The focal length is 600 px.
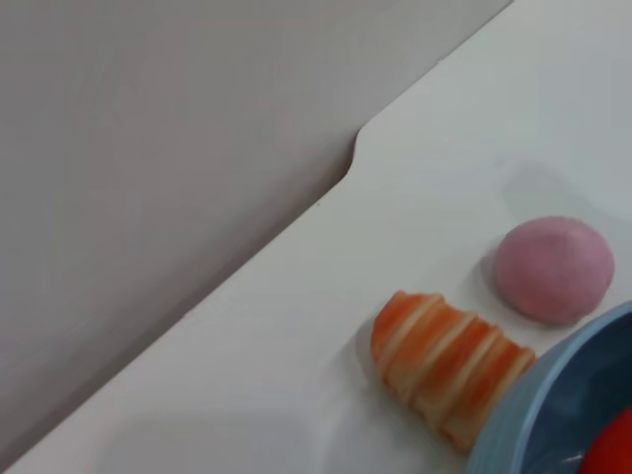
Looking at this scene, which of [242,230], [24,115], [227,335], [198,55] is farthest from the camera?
[242,230]

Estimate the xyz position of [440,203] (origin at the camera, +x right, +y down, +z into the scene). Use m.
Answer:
(0.090, -0.024, 0.412)

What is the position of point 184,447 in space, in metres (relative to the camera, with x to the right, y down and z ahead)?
(-0.064, 0.107, 0.309)

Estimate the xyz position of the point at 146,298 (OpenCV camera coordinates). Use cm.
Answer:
(-9.8, 3.6, 36.3)

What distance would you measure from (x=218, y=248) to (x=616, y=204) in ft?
0.884

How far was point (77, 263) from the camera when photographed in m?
0.304

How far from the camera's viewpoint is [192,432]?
31.5 cm

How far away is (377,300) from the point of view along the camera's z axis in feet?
1.195

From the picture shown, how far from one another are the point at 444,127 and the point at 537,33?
15.6 centimetres

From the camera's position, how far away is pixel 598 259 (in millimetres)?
335

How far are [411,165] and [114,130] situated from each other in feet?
0.745

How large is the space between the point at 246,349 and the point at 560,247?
0.604 feet

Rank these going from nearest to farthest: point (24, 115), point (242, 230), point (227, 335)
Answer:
point (24, 115)
point (227, 335)
point (242, 230)

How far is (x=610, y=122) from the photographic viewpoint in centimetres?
46.1

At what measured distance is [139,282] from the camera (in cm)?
35.1

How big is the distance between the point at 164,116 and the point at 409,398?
0.616ft

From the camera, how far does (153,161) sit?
30.7 cm

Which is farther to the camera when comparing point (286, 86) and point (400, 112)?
point (400, 112)

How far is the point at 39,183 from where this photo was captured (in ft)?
0.857

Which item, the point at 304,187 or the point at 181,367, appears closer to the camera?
the point at 181,367

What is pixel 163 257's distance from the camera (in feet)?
1.167

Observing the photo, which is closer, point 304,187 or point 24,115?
point 24,115

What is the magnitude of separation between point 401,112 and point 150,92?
24.0cm
